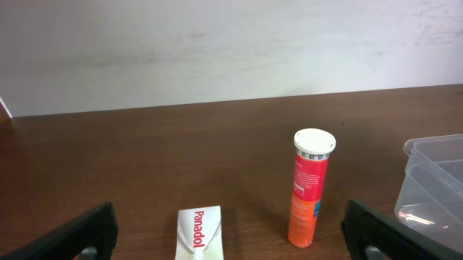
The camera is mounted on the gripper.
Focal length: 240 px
If a wipe transition reveals the image starting from the left edge, is the gripper revealed before or after the white cap at 314,141? Return JSON. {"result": "before"}
Which side edge of the image is the white cap at 314,141 close to, right or left? Return JSON. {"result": "right"}
